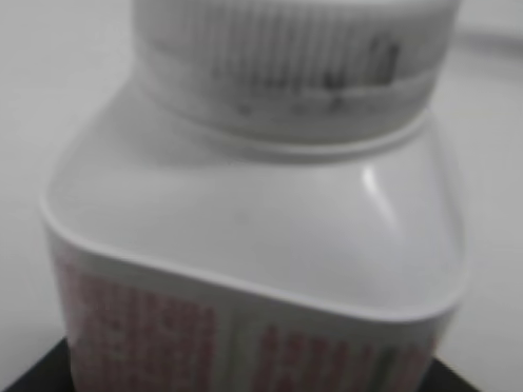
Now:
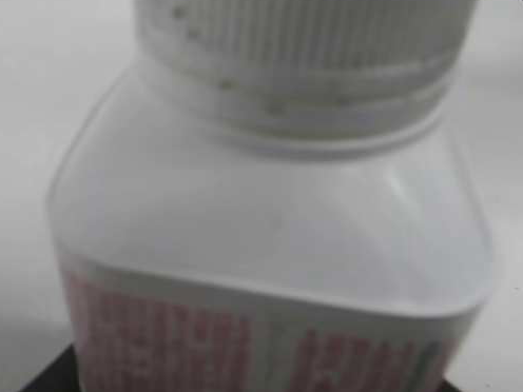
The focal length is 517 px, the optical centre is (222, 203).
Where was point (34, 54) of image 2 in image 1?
[79, 65]
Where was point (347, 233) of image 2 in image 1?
[378, 230]
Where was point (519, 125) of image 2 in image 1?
out of view
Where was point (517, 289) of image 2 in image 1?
out of view
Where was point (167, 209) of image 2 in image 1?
[210, 205]
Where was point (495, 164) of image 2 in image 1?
[518, 171]
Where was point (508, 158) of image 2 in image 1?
out of view
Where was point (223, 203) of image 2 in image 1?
[261, 202]
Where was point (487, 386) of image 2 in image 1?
[513, 370]
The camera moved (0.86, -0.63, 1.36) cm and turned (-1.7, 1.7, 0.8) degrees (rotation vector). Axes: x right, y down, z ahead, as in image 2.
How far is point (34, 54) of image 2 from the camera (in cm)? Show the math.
Match in image 1: (79, 65)
Lens distortion: small
With the camera's turn undone = (79, 65) rotated by (1.7, -1.7, -0.8) degrees = (59, 49)
Disparity in x = 59 - 34 = 25 px
Pixels from centre = 59 - 222 = -163 px
Depth = (focal length · move right - pixels from centre · move ahead) / disparity = (517 · 0.86 - (-163) · 1.36) / 25 = (444.62 - (-221.68)) / 25 = 666.3 / 25 = 26.7 cm
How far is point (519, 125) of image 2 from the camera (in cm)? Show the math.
Match in image 1: out of view, so can't triangulate
Depth by eye ≈ 24.5 cm
